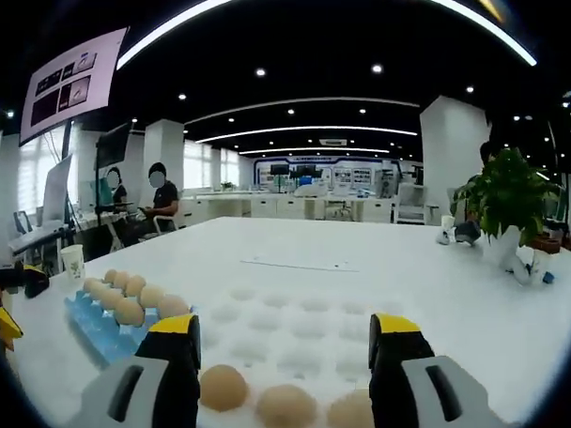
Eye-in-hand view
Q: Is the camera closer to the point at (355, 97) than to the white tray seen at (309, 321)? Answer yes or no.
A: No.
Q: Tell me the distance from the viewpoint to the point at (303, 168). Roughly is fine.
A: 571 cm.
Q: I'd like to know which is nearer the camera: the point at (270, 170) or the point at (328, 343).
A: The point at (328, 343).
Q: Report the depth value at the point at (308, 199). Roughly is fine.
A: 272 cm.
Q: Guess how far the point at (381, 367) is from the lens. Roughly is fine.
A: 5 cm.
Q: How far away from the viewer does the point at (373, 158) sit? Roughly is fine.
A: 538 cm.
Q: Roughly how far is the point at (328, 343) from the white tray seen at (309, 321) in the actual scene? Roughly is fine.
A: 4 cm.
